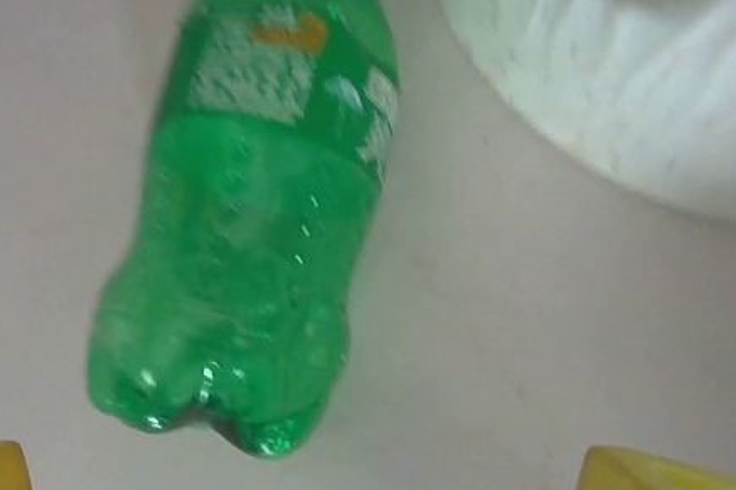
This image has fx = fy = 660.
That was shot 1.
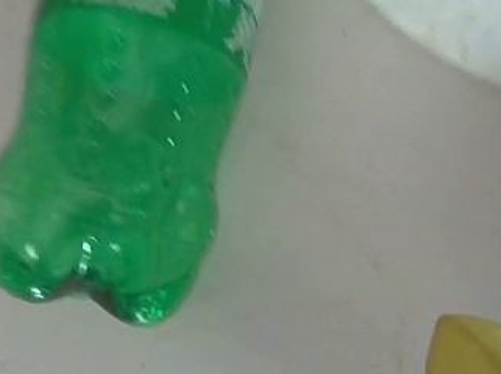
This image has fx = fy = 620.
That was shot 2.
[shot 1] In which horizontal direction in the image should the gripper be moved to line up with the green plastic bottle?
left
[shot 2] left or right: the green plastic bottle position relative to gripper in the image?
left
